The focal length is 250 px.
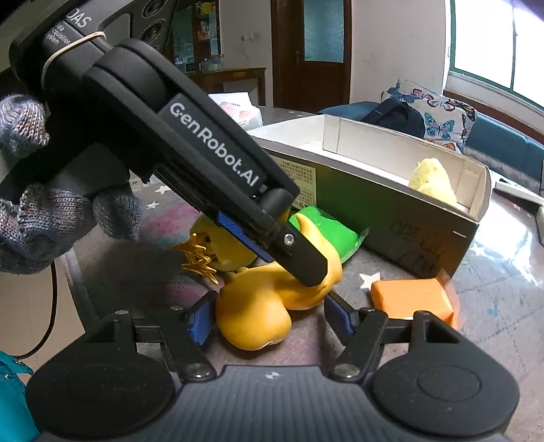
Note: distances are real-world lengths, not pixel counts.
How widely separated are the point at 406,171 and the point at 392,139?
5.2 cm

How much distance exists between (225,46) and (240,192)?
10.437 ft

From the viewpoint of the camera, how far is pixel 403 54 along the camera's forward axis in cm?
138.2

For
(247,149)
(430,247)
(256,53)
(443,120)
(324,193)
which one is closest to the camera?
(247,149)

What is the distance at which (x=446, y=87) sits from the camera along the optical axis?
1.600m

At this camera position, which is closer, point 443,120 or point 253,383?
point 253,383

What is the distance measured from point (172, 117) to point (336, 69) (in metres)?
2.512

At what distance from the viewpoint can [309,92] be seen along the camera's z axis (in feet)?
7.451

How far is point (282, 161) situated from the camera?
0.791ft

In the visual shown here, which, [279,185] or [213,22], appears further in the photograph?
[213,22]

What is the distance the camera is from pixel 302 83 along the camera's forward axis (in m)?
2.263

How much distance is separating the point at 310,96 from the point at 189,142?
2.656m

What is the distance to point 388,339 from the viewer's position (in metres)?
0.084

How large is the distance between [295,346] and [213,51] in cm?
358.8

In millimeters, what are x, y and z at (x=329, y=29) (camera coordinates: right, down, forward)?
(561, -2034, 1815)

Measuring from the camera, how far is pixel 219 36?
7.428 ft

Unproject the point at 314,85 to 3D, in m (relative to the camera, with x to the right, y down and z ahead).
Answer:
(0.426, -1.514, 2.188)

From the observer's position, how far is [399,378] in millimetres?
48

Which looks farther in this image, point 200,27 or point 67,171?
point 200,27

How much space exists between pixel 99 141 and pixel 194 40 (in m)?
3.804

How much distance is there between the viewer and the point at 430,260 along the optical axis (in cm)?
17.7

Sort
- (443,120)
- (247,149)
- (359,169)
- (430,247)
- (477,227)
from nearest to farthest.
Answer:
(247,149), (477,227), (430,247), (359,169), (443,120)

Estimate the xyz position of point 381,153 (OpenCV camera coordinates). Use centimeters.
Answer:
(16.9, -12.7, 34.9)
